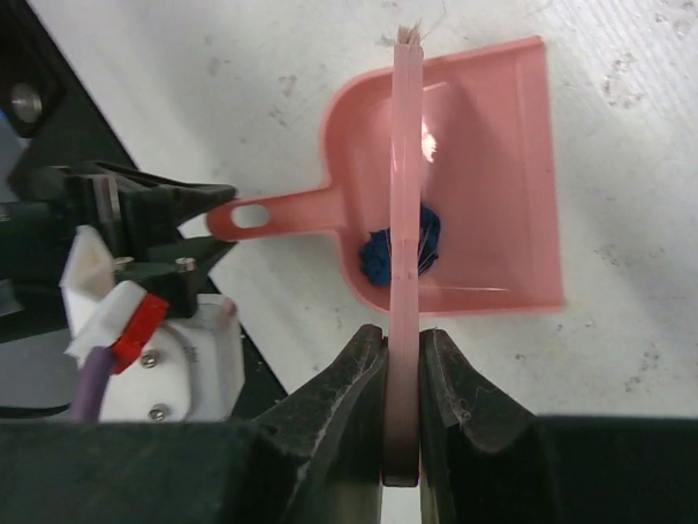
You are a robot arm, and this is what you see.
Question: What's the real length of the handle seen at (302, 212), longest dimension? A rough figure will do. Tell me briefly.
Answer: Probably 8 cm.

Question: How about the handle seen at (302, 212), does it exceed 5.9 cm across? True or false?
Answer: false

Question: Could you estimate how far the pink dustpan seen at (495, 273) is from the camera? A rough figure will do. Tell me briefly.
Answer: Depth: 29 cm.

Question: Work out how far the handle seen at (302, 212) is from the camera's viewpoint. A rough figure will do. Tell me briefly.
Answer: Roughly 31 cm from the viewpoint.

